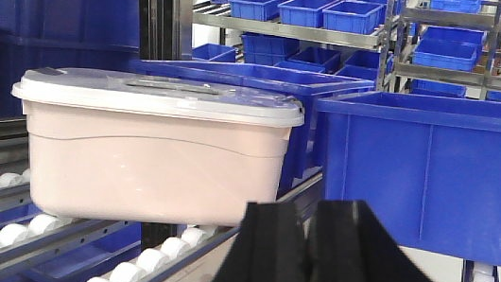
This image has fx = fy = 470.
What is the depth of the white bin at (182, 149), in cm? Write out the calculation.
Physical size ≈ 27.8 cm
Edges: (28, 139), (284, 156)
Size in pixels = sqrt((284 - 28)^2 + (156 - 139)^2) = 257 px
Distance = focal length * physical size / size in pixels = 470 * 27.8 / 257 = 50.8 cm
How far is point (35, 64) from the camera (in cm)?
82.6
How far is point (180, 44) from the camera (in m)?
0.99
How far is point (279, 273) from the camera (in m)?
0.09
